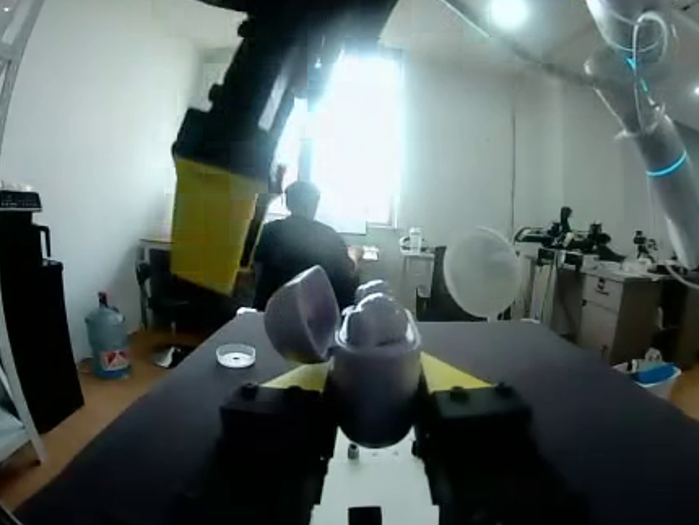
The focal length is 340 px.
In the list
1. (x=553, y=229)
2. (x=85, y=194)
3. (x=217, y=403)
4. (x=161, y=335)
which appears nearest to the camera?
(x=217, y=403)

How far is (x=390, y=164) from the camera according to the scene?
9.405 feet

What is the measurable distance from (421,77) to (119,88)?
2.52 m

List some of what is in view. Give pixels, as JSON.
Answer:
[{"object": "case", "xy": [379, 360]}]

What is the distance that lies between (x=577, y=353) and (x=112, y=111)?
2.58m

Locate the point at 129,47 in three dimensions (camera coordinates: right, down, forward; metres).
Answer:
(-1.571, -1.407, 1.647)

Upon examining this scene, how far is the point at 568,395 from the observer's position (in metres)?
0.37

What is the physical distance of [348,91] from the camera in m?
2.79

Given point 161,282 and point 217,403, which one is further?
point 161,282

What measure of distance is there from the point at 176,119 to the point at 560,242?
3.18 m

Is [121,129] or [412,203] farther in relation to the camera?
[412,203]

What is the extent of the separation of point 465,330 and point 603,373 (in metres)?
0.31

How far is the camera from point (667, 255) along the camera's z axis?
6.118ft

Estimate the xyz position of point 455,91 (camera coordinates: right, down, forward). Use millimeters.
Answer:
(959, -1544, 2727)

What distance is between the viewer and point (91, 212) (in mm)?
1682

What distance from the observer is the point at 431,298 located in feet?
5.62

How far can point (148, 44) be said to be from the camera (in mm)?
1841

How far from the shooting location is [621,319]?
4.557 feet
